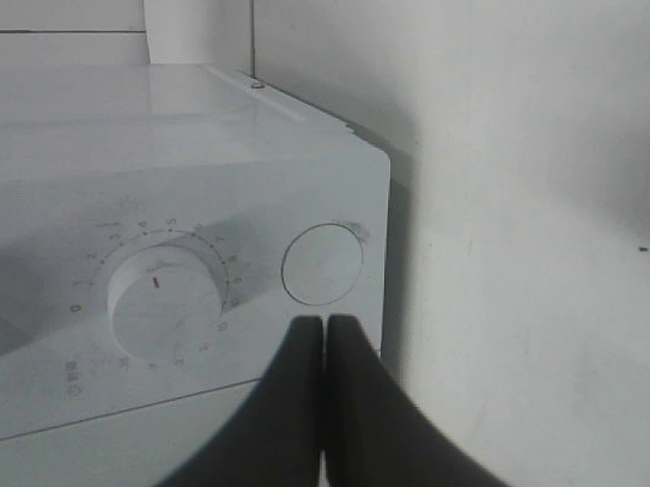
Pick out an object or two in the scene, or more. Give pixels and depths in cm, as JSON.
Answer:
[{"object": "round white push button", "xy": [322, 263], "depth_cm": 23.7}]

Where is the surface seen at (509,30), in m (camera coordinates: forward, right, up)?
(0.188, 0.059, 0.068)

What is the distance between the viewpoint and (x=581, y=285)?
0.174 meters

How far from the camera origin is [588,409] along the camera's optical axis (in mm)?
179

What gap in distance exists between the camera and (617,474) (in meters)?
0.172

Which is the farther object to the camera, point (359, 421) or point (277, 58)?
point (277, 58)

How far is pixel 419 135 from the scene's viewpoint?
0.246 m

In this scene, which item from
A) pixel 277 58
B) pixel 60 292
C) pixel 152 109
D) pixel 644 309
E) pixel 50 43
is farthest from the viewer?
pixel 50 43

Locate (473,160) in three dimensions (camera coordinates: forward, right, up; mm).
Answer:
(214, 53, 30)

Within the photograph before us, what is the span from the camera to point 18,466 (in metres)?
0.219

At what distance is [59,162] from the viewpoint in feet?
0.664

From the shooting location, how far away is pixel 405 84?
0.826 ft

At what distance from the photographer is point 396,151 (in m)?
0.265

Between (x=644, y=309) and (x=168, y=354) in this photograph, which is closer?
(x=644, y=309)

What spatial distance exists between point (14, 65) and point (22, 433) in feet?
2.649

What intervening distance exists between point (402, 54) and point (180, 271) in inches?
5.21

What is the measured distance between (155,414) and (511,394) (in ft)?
0.431

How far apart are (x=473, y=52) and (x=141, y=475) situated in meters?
0.203
